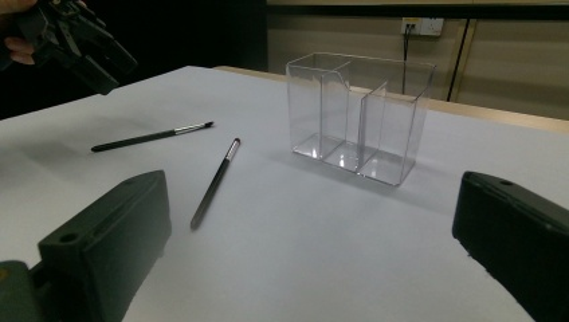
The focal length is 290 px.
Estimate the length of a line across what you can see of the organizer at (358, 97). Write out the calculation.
Physical size ~ 11.6 cm
Edge pixels: (349, 170), (361, 57)
Size in pixels = sqrt((361 - 349)**2 + (170 - 57)**2) = 114 px
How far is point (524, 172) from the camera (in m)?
0.28
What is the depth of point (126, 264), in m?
0.07
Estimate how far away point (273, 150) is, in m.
0.34
